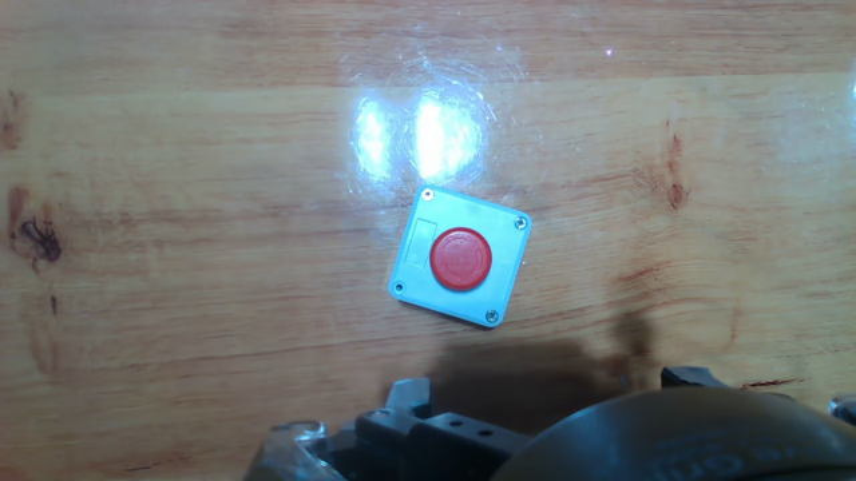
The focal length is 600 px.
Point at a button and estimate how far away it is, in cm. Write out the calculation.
Position in the image: (462, 258)
Edge pixels: (461, 227), (461, 290)
Apparent size = 290 − 227 = 63 px
Physical size ≈ 3.6 cm
Depth = focal length × physical size ÷ apparent size = 600 × 3.6 ÷ 63 = 34.3 cm
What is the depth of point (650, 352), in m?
0.43
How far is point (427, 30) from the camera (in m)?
0.43
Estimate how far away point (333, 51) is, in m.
0.43
